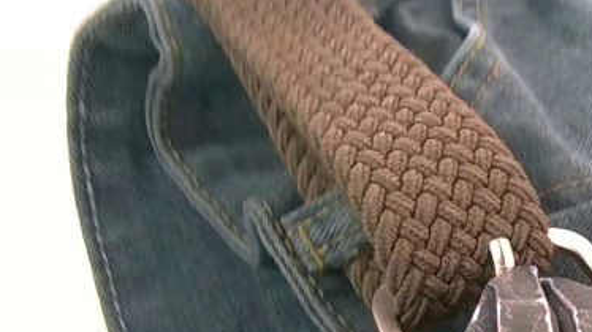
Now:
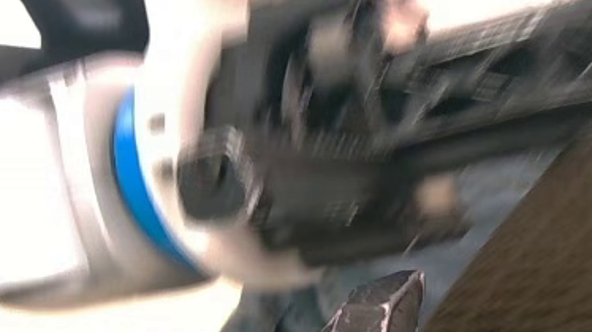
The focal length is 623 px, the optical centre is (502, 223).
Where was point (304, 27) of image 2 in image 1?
out of view
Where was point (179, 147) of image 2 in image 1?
out of view
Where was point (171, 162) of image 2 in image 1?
out of view
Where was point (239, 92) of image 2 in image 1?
out of view
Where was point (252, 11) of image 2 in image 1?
out of view
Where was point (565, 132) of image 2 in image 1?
moved
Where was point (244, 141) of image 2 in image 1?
out of view
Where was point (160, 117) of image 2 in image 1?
out of view
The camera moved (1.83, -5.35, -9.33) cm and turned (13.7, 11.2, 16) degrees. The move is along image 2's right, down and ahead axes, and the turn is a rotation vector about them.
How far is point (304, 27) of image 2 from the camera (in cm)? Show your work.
Same point in image 1: out of view, so can't triangulate
Depth ≈ 12.3 cm
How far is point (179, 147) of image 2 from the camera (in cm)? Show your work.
Same point in image 1: out of view, so can't triangulate
Depth ≈ 11.4 cm
